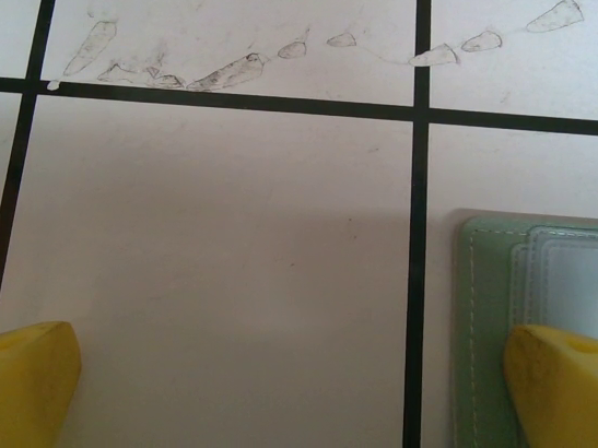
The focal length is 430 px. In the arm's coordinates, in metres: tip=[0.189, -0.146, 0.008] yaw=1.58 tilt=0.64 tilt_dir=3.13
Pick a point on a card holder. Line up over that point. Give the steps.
Card holder: at (475, 339)
Going straight down, the gripper lands at: (290, 341)
Offset right in the picture ≈ 0.043 m
Offset up in the picture ≈ 0.001 m
Picture right, in the arm's axes = (cos(yaw), sin(yaw)) = (cos(1.58), sin(1.58)) = (-0.009, 1.000)
Picture up, in the arm's axes = (-sin(yaw), cos(yaw)) = (-1.000, -0.009)
Move = offset right · picture right + offset up · picture up = 0.043 · (-0.009, 1.000) + 0.001 · (-1.000, -0.009) = (-0.001, 0.043) m
Target = tip + move = (0.189, -0.146) + (-0.001, 0.043) = (0.188, -0.103) m
Distance to move = √((-0.001)² + 0.043²) = 0.043 m
Lined up before the move (within 0.02 m)? 0.043 ≥ 0.02, so no
